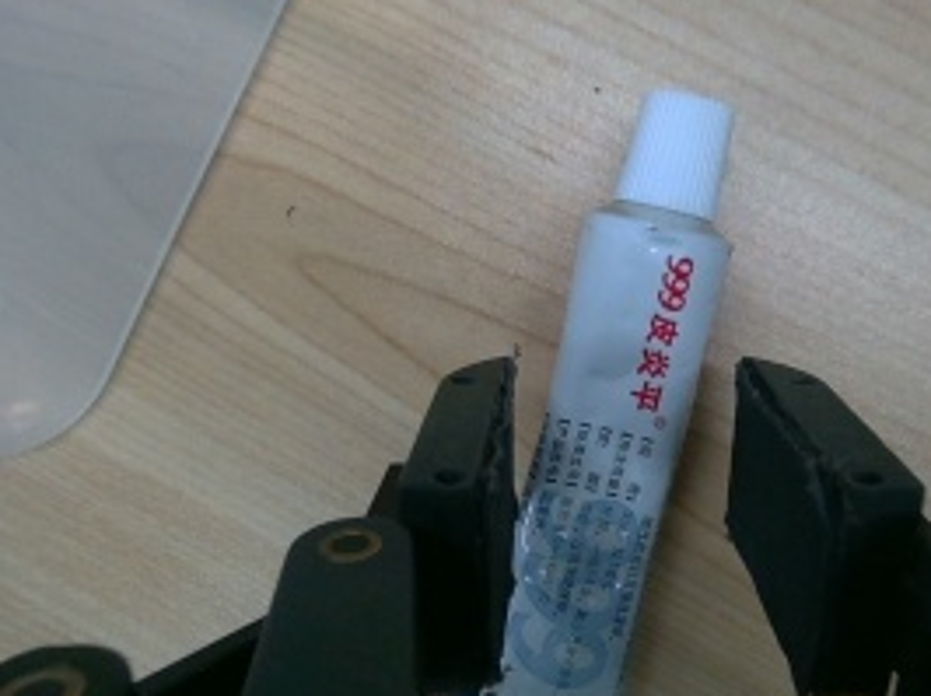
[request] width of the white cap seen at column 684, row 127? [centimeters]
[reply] About 1.3 cm
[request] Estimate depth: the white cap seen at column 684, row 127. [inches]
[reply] About 4.3 in
